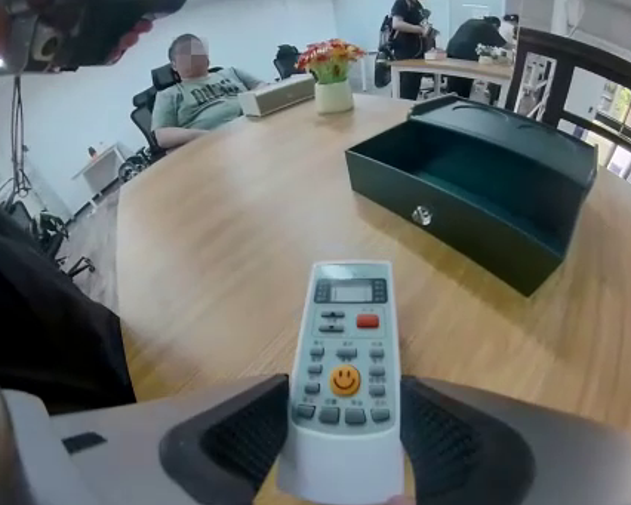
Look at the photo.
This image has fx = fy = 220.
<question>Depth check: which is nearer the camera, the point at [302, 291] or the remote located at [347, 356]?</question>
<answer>the remote located at [347, 356]</answer>
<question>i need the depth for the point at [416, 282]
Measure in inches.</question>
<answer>7.1 in</answer>
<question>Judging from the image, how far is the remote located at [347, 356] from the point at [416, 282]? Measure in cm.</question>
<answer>11.3 cm</answer>
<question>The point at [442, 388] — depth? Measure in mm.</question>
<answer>66 mm</answer>
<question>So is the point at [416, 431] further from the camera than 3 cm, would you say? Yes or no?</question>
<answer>yes</answer>
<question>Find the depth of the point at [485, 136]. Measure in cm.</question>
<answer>20.4 cm</answer>
